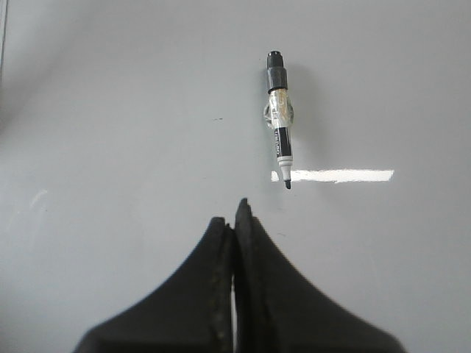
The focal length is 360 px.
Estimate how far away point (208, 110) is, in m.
0.374
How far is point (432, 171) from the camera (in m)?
0.358
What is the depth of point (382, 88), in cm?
37.1
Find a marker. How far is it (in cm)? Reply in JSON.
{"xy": [278, 110], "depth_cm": 34.6}
